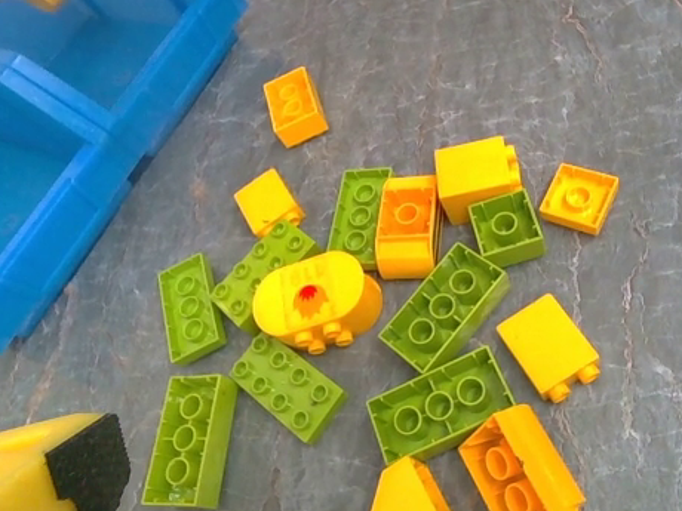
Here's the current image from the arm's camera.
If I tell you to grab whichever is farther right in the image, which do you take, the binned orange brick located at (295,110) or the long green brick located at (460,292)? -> The long green brick.
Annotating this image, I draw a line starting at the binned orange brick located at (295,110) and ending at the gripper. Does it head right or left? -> Right.
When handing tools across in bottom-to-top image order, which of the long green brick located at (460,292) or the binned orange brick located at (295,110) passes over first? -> The long green brick.
